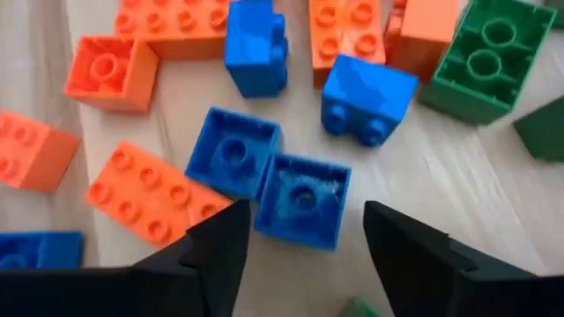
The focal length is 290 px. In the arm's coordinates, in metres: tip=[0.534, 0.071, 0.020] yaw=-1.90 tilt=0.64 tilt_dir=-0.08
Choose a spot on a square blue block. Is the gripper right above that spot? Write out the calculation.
Square blue block: at (302, 198)
Where the gripper would land: (310, 209)
Error right in the picture ≈ -0.004 m
Error up in the picture ≈ 0.004 m
Picture right, in the arm's axes = (cos(yaw), sin(yaw)) = (cos(-1.90), sin(-1.90)) = (-0.323, -0.946)
Picture up, in the arm's axes = (-sin(yaw), cos(yaw)) = (0.946, -0.323)
Move = error right × picture right + error up × picture up = -0.004 × (-0.323, -0.946) + 0.004 × (0.946, -0.323) = (0.005, 0.002) m
Target = tip + move = (0.534, 0.071) + (0.005, 0.002) = (0.539, 0.073) m
Length of the move = √(0.005² + 0.002²) = 0.005 m
Lined up (within 0.02 m)? 0.005 < 0.02, so yes
